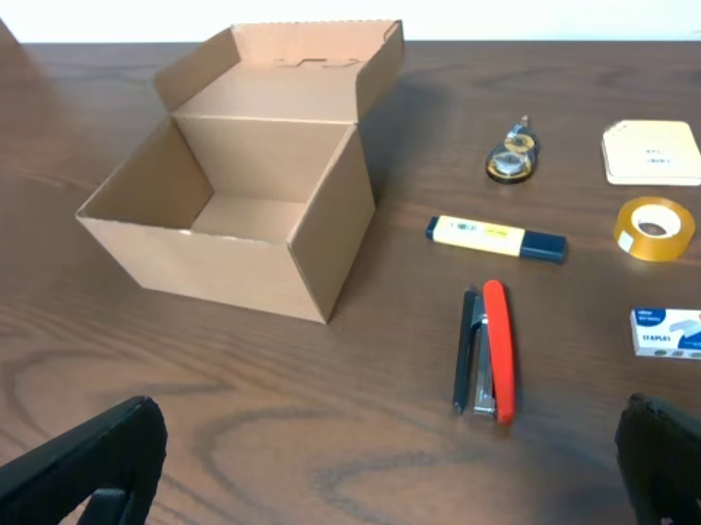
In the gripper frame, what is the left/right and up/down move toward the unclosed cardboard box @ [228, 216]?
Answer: 16.3 centimetres left, 9.0 centimetres down
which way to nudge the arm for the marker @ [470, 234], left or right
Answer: right
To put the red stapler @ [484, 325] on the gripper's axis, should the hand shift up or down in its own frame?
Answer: down
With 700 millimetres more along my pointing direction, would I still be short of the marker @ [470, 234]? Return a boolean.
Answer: false
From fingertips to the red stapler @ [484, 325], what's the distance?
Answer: 25.8 centimetres
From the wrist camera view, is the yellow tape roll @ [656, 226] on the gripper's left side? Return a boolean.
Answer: false
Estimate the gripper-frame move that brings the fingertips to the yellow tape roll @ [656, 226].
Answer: 21.5 centimetres right, 6.0 centimetres down, 28.2 centimetres forward
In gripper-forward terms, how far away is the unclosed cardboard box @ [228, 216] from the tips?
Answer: 38.9 centimetres
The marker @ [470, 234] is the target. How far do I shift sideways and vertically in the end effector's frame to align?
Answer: 7.2 centimetres right, 7.6 centimetres down
